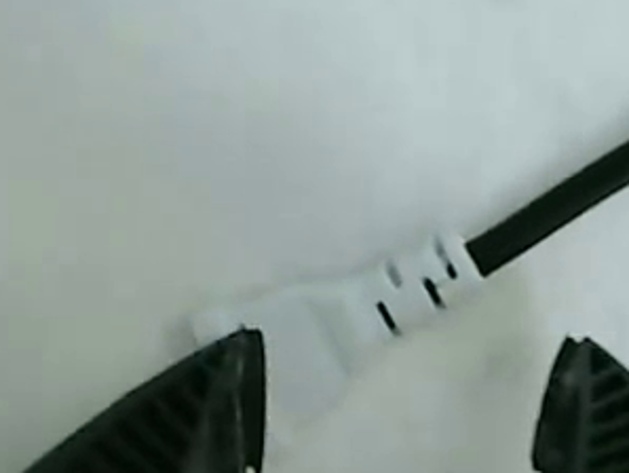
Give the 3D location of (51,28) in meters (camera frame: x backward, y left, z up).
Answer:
(-0.168, 0.046, 0.037)

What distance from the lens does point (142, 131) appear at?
0.168 meters

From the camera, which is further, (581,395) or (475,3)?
(475,3)

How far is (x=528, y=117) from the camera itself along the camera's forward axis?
153 mm

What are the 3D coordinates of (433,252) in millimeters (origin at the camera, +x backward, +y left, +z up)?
(-159, -20, -3)

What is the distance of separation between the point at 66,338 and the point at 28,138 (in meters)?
0.037

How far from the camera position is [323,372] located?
16.6cm

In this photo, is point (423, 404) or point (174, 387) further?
point (423, 404)

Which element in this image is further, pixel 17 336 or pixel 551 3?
pixel 17 336

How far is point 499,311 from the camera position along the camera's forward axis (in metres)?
0.160

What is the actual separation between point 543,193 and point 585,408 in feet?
0.153

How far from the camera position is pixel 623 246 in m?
0.154

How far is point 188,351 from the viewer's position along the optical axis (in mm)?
170

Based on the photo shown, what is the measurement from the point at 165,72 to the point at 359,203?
0.041 meters

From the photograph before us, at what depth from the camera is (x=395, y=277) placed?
16.2 centimetres

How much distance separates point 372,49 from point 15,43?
6.4 cm

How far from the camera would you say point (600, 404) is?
0.117m

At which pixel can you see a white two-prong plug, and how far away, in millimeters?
(342,313), 163 millimeters
